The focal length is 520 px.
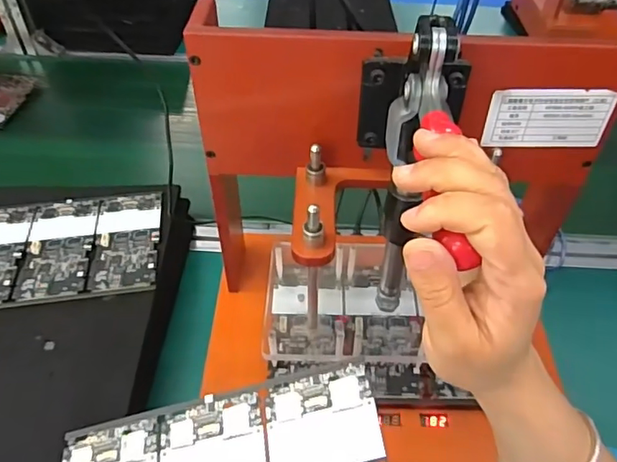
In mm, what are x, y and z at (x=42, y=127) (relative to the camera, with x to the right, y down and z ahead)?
(-513, -203, 1014)

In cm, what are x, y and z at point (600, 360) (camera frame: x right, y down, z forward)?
(32.8, 14.4, 58.0)

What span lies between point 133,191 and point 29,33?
21.96 inches

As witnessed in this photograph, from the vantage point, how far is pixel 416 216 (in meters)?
0.220

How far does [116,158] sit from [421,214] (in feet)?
3.278

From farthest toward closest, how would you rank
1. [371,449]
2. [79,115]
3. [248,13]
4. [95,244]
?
[248,13] → [79,115] → [95,244] → [371,449]

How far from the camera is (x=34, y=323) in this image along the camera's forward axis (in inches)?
20.24

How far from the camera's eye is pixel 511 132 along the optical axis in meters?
0.371

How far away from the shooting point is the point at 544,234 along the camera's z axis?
447mm

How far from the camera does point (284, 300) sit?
1.662ft

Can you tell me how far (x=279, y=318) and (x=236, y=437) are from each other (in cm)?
16.7

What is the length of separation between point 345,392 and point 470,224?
15.9 cm

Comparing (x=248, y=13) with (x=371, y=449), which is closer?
(x=371, y=449)

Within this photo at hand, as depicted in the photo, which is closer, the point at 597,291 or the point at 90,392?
the point at 90,392

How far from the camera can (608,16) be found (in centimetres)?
95.3

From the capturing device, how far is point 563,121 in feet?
1.191

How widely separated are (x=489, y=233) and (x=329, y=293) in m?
0.320

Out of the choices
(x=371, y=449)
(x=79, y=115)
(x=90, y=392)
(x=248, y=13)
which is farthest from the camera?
(x=248, y=13)

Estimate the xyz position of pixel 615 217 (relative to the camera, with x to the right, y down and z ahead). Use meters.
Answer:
(0.510, -0.023, 0.841)

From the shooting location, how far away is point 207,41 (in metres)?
0.336

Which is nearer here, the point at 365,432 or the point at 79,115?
the point at 365,432

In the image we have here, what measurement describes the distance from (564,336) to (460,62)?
1.385ft

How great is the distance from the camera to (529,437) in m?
0.270
